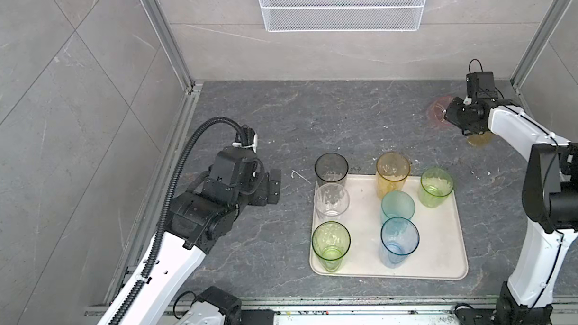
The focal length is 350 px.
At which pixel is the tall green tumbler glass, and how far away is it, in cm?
(330, 245), 84.7 cm
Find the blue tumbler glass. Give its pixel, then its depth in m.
(397, 241), 0.857 m
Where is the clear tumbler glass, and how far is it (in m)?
(331, 199), 0.874 m
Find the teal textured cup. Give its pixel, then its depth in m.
(395, 203), 0.892 m
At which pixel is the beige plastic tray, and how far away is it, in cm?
(389, 237), 74.0 cm
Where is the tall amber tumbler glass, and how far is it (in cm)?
(391, 177), 83.0 cm
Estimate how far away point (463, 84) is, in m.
1.240
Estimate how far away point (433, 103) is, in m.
1.183
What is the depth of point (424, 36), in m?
1.129
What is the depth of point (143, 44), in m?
1.018
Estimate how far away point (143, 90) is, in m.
1.001
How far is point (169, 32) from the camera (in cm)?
109.5
